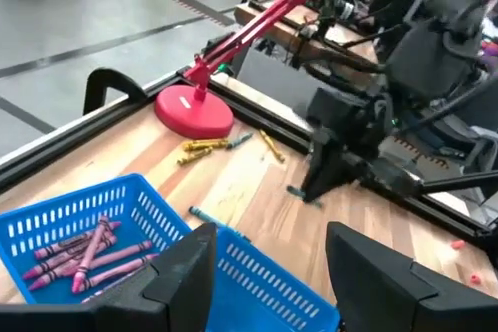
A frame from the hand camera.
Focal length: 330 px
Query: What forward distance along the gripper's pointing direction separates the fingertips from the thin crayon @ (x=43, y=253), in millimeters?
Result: Around 170 mm forward.
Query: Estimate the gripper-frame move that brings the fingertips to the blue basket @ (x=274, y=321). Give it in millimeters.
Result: Head 23 mm to the right, 213 mm down and 189 mm forward.
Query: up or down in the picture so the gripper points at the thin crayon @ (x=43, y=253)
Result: Head down to aim at the thin crayon @ (x=43, y=253).
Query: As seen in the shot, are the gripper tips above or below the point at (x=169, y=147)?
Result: The gripper tips appear below the point at (x=169, y=147) in the shot.
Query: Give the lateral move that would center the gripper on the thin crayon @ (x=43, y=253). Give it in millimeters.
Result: It comes to 204 mm to the left.
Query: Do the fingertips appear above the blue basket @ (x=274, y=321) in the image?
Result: Yes.
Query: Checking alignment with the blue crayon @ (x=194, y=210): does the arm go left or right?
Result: Left!
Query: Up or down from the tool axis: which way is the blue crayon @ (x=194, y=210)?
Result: In the gripper frame, the vertical direction toward the blue crayon @ (x=194, y=210) is down.
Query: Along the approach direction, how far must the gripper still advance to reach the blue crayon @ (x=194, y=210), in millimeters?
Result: Something like 300 mm.
